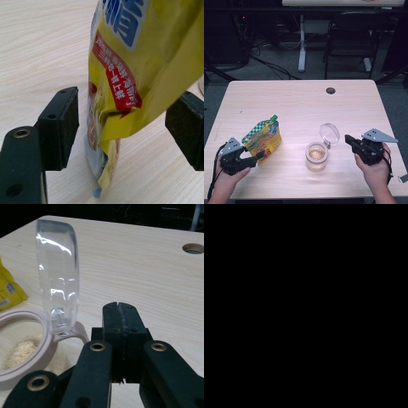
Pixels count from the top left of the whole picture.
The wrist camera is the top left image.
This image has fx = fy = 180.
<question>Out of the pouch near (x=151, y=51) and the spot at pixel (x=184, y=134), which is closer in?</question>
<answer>The pouch near (x=151, y=51).</answer>
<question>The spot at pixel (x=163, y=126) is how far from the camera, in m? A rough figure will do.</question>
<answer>Approx. 0.21 m.</answer>
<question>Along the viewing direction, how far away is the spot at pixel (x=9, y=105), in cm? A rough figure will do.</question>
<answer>Approx. 20 cm.</answer>
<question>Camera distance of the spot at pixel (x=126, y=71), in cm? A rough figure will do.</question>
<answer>Approx. 7 cm.</answer>
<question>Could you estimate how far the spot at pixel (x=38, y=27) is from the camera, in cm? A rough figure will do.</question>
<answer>Approx. 30 cm.</answer>
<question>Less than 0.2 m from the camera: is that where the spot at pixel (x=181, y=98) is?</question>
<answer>Yes.</answer>
